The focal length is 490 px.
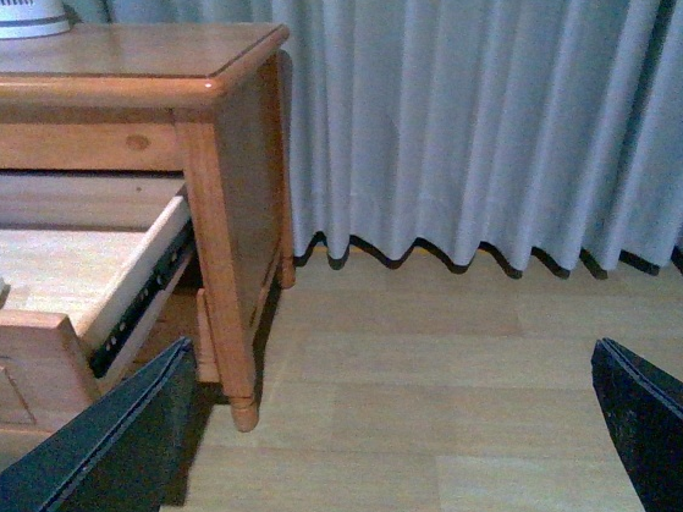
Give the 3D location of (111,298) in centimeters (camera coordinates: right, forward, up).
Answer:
(-16.9, 36.0, -3.1)

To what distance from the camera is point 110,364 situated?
35.7 cm

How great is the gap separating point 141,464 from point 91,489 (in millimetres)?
13

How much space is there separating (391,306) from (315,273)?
200 millimetres

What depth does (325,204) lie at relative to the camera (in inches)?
39.65

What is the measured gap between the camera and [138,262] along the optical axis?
0.416m

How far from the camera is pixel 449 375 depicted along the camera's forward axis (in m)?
0.808

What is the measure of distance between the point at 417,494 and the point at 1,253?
1.818 ft

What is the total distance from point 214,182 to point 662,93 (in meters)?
0.774

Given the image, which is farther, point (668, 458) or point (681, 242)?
point (681, 242)

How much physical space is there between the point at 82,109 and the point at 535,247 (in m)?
0.958

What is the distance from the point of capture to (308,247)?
1160mm

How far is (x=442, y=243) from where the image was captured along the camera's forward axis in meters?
1.036

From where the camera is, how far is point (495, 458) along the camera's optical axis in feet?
2.206

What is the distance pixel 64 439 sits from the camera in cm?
7.2

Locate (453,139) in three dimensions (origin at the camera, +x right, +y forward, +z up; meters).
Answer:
(0.213, 0.914, 0.220)

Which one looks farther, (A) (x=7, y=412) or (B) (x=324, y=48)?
(B) (x=324, y=48)

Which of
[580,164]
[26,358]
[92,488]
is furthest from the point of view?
[580,164]

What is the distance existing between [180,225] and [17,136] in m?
0.175

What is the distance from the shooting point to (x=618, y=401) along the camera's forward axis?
0.090 m

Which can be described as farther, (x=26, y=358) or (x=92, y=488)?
(x=26, y=358)

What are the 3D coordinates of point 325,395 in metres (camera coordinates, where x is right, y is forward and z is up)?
(-0.025, 0.776, -0.221)

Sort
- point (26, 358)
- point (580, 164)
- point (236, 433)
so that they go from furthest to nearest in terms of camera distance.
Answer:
point (580, 164) → point (236, 433) → point (26, 358)
